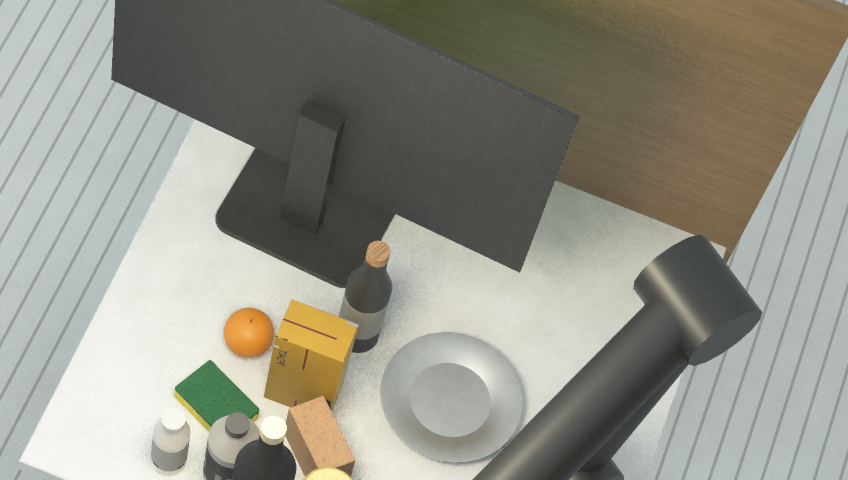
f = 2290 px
Prompt: How far back from the lens is the bottle located at <227, 445>? (in metres)
Response: The bottle located at <227, 445> is at a depth of 2.87 metres.

Prompt: I'd like the distance from the camera to the box located at <317, 438>. (in metres)
Response: The distance from the camera to the box located at <317, 438> is 2.95 metres.

Prompt: Between the point at <730, 306> and the point at <449, 448>, which is at greater depth?
Response: In terms of distance to the camera, between the point at <730, 306> and the point at <449, 448> the larger belongs to the point at <449, 448>.

Prompt: what is distance of the monitor located at <346, 128> to the camera
(in metres)
Response: Looking through the camera, the monitor located at <346, 128> is about 2.98 metres away.

Prompt: Need depth of the point at <5, 57> from the camera. (in metres)
Response: The camera is separated from the point at <5, 57> by 4.07 metres.

Prompt: quick q: the point at <349, 332> under 4.1 metres from the cam? Answer yes or no.
Response: yes

